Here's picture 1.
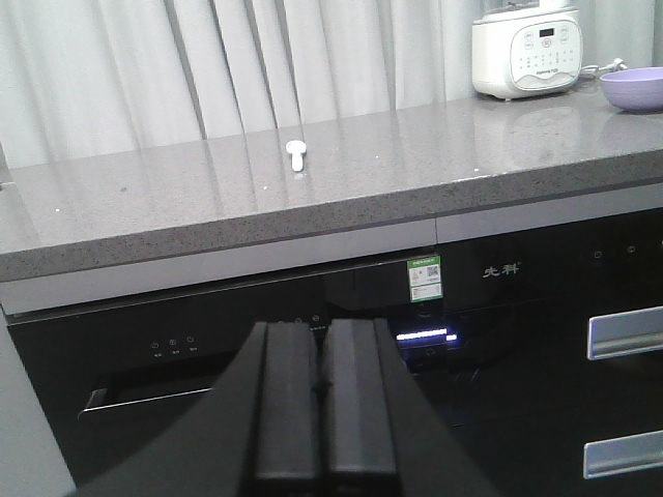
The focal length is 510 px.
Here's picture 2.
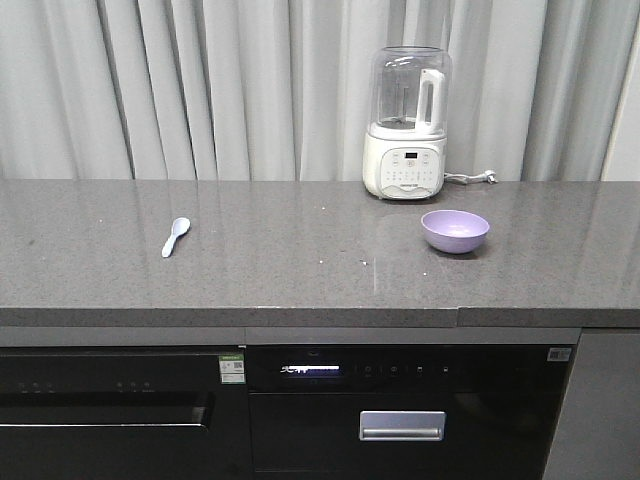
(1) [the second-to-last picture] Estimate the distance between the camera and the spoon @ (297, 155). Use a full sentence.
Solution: The distance from the camera to the spoon @ (297, 155) comes out to 85.9 cm.
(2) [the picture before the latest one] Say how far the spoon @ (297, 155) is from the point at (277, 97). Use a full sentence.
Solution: The segment joining the spoon @ (297, 155) and the point at (277, 97) has a length of 42.7 cm.
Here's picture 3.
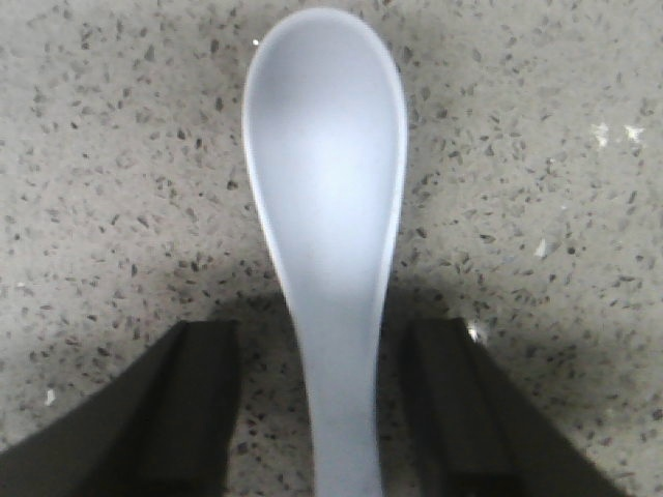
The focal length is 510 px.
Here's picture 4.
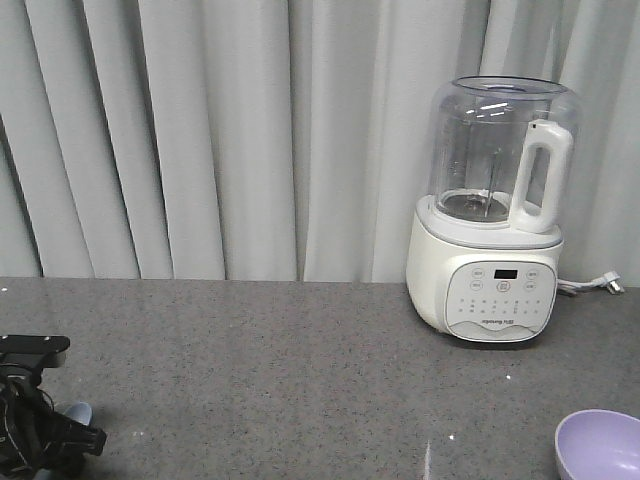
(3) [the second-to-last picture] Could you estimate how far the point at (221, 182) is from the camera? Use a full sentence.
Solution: The distance from the camera to the point at (221, 182) comes out to 13.4 cm.
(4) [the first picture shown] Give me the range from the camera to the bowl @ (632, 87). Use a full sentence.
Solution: Along the camera's viewing axis, the bowl @ (632, 87) is 80.7 cm out.
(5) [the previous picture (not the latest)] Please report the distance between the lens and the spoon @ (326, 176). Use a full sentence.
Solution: The distance from the camera to the spoon @ (326, 176) comes out to 11.1 cm.
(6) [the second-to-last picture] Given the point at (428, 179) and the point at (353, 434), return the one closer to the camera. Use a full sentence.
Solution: Of the point at (353, 434) and the point at (428, 179), the one nearer the lens is the point at (353, 434).
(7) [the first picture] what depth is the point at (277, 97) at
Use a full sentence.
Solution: The point at (277, 97) lies at roughly 123.5 cm from the camera.
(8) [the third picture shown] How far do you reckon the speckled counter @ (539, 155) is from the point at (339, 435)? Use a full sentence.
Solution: The distance from the speckled counter @ (539, 155) to the point at (339, 435) is 8.7 cm.
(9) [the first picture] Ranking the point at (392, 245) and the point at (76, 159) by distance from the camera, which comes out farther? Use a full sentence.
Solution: For the point at (392, 245) versus the point at (76, 159), the deeper object is the point at (76, 159).
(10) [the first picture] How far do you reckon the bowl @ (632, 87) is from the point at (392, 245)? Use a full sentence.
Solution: The distance of the bowl @ (632, 87) from the point at (392, 245) is about 47.4 cm.
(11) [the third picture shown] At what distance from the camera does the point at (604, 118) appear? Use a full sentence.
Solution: Measured from the camera, the point at (604, 118) is 13.6 cm away.
